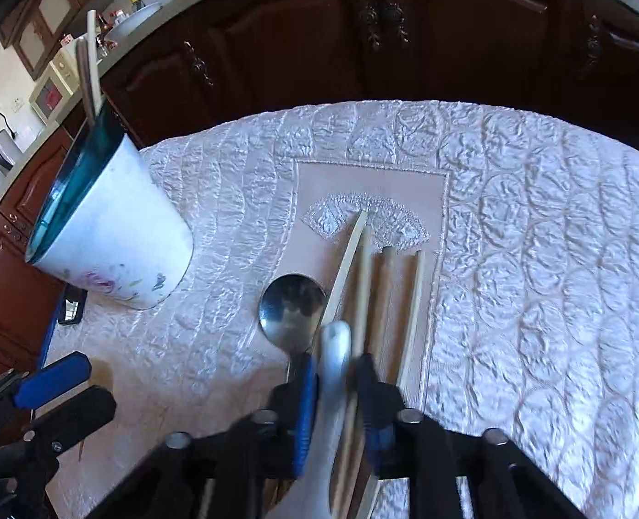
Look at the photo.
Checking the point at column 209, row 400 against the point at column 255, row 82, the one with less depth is the point at column 209, row 400.
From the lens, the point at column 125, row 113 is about 65.6cm away.
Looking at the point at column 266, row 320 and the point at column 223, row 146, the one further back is the point at column 223, row 146.
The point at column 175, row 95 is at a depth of 60.1cm.
